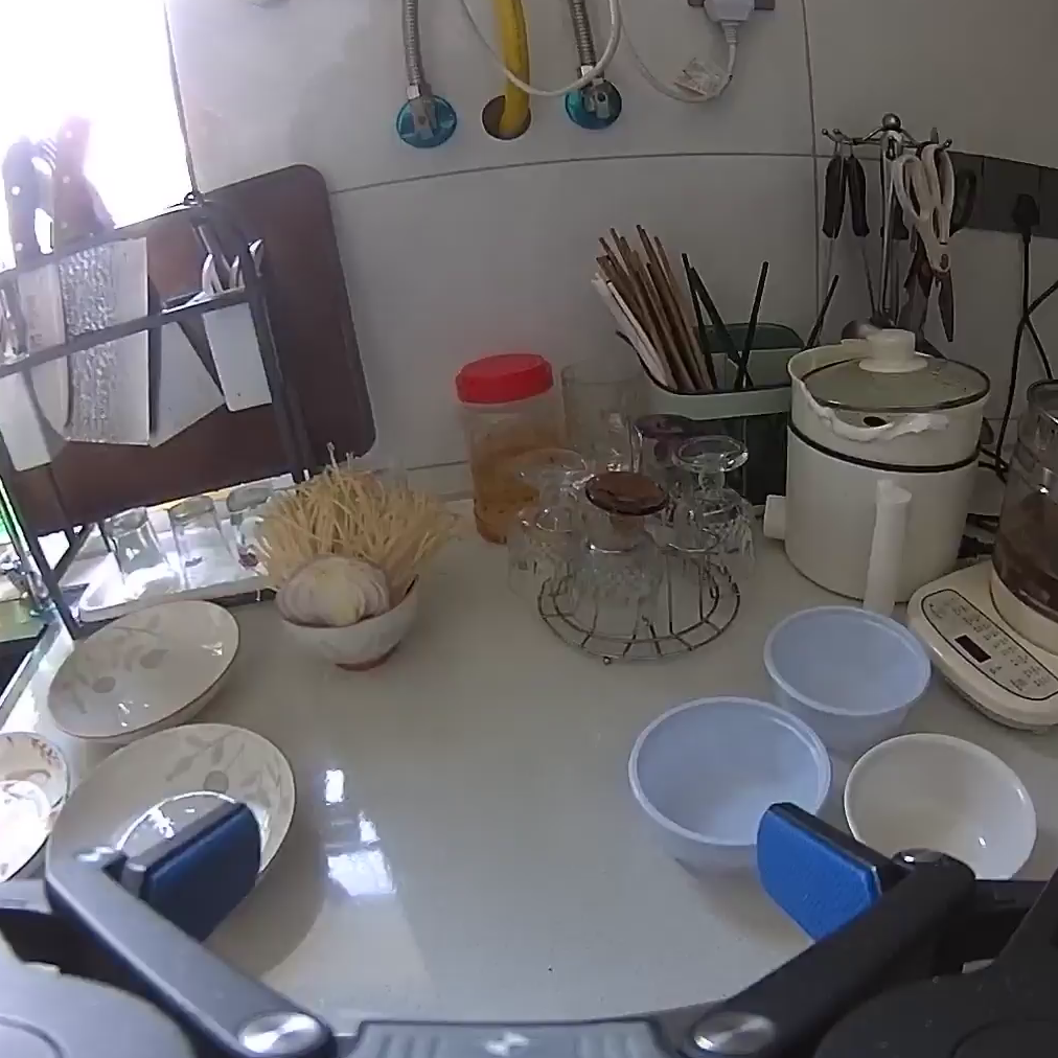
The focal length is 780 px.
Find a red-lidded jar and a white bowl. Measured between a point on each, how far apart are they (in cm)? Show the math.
Red-lidded jar: at (506, 395), depth: about 68.0 cm
White bowl: at (924, 791), depth: about 41.6 cm
Difference across the image: about 40.1 cm
Depth difference = 68.0 - 41.6 = 26.4 cm
Distance = sqrt(difference across the image^2 + depth difference^2) = sqrt(40.1^2 + 26.4^2) = 48.0 cm
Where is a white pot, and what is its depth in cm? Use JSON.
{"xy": [825, 518], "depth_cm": 58.7}
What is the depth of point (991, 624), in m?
0.505
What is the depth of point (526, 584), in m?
0.689
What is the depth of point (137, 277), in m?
0.529
